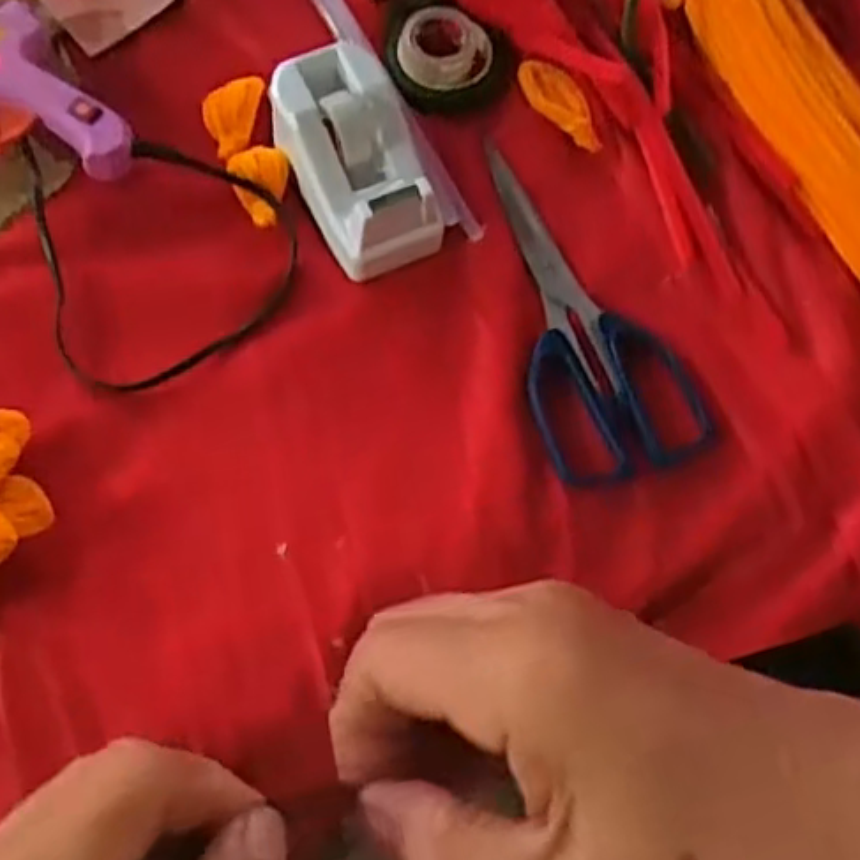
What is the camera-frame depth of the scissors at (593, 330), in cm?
46.7
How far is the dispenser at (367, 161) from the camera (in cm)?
46.7
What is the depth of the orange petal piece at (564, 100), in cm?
49.8
